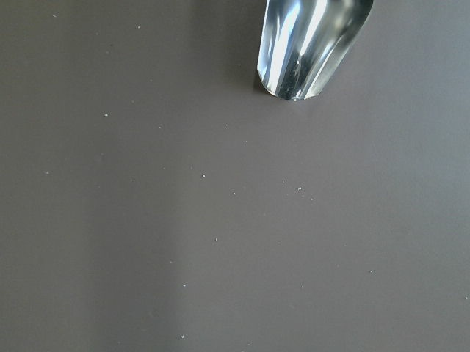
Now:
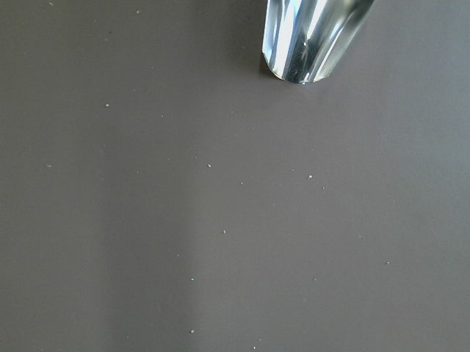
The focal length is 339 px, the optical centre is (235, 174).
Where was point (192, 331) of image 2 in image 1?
[182, 336]
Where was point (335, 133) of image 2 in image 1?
[323, 147]
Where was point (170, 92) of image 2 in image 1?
[168, 104]
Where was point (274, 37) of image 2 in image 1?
[268, 55]
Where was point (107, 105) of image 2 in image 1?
[106, 115]
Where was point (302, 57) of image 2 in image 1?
[295, 75]
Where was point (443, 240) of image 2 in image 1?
[422, 251]
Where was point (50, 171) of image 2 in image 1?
[47, 177]
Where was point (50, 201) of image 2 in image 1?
[46, 207]
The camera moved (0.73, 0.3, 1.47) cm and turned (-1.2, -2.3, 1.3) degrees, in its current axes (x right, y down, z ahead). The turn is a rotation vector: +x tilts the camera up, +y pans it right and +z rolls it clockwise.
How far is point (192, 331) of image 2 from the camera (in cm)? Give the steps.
In image 1: (182, 336)
Lens distortion: small
Corrected for the turn = (182, 336) rotated by (1.2, 2.3, -1.3) degrees = (200, 328)
Parallax in x = 200 - 192 = 8 px, too small to triangulate
Depth by eye ≈ 35.8 cm
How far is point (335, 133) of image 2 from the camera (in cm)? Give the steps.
In image 1: (323, 147)
Lens distortion: small
Corrected for the turn = (323, 147) rotated by (1.2, 2.3, -1.3) degrees = (337, 137)
Parallax in y = 137 - 133 = 4 px, too small to triangulate
Depth by eye ≈ 34.1 cm
